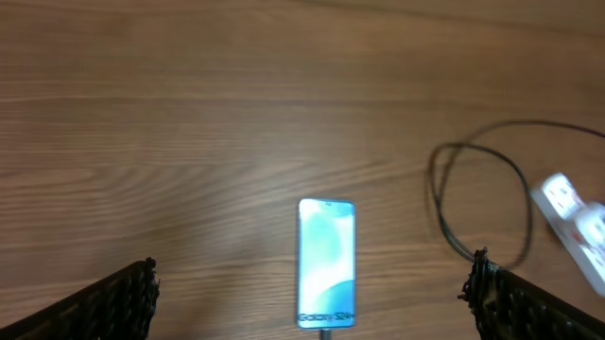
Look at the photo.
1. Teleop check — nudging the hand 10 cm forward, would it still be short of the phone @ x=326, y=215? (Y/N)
Y
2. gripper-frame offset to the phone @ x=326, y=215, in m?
You'd move 0.031 m to the right, 0.159 m down and 0.266 m forward.
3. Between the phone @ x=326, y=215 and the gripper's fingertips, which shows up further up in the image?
The phone @ x=326, y=215 is further up in the image.
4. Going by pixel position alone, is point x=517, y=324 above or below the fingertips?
In the picture, point x=517, y=324 is below the fingertips.
